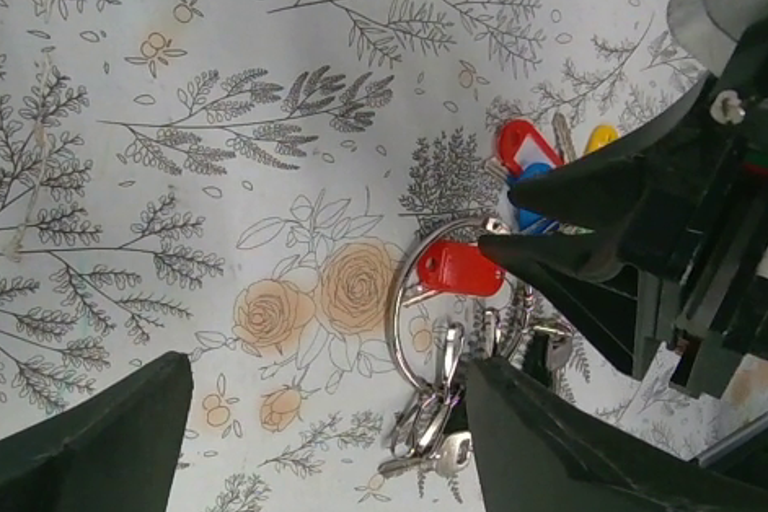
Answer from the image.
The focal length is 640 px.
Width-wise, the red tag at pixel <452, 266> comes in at 2.3 cm.
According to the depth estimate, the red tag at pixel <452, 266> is 27.6 cm from the camera.
